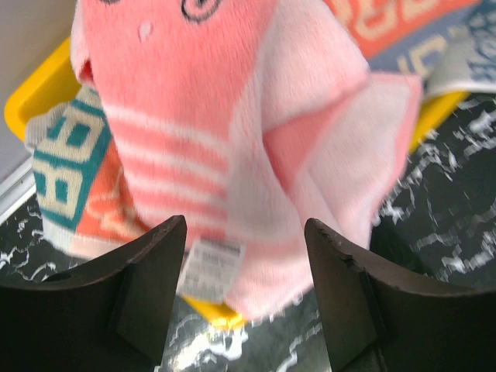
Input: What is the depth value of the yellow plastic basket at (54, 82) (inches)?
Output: 8.9
